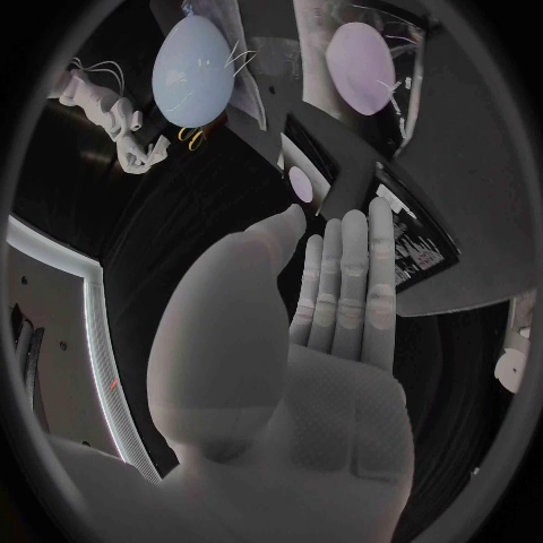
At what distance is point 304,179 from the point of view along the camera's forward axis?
0.322 m

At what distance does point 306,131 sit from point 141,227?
1337 millimetres

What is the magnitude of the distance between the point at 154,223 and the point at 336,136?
125.2 cm

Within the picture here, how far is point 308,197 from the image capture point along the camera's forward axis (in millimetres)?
356

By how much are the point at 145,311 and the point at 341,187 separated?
1.248 m

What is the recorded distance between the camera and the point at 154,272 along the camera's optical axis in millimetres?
885

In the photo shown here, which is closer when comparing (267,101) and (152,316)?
(267,101)

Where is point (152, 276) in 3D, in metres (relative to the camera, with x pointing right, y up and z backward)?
(-0.849, -0.025, -0.884)

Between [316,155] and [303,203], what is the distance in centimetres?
14.7

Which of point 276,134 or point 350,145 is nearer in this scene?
point 350,145

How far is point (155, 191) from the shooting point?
0.971 meters

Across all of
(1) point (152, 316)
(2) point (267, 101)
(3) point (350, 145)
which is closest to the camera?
(3) point (350, 145)

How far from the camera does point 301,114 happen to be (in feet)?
0.695

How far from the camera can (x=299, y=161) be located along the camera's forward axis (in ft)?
0.970

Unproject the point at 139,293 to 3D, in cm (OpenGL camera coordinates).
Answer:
(-99.1, -12.8, -88.5)

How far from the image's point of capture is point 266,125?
0.311m

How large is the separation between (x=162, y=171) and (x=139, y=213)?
13.59 inches

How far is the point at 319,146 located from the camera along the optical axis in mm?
229

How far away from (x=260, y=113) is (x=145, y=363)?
1306 millimetres

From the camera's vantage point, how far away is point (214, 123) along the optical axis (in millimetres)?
451

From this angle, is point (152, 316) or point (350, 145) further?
point (152, 316)

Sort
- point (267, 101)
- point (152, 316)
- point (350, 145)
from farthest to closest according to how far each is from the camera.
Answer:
point (152, 316) → point (267, 101) → point (350, 145)

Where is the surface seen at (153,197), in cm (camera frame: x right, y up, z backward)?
(-97.2, 48.7, -97.0)
